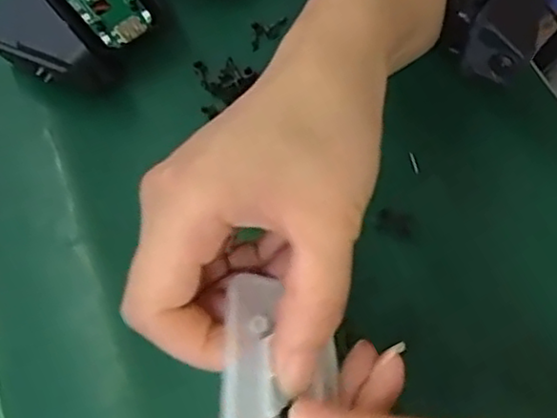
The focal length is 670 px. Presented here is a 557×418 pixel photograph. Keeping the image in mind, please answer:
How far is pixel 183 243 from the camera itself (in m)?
0.202

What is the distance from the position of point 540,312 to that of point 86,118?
0.809 feet

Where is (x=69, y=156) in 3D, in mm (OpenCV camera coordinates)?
(-103, -26, 352)

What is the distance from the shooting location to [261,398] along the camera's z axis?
0.702 feet

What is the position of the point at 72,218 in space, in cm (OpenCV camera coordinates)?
(-9.7, 0.4, 33.9)

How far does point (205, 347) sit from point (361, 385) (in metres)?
0.055

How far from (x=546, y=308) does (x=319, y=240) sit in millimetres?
149

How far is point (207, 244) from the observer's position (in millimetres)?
206

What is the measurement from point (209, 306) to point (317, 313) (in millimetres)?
39

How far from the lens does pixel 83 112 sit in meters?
0.363

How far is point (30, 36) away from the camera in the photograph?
0.350 metres

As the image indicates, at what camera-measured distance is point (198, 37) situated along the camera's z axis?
0.374 m

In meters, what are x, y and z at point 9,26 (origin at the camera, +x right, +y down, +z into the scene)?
(-0.132, -0.092, 0.354)

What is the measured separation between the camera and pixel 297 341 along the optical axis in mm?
213

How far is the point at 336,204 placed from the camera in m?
0.214

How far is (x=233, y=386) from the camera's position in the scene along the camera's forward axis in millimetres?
213
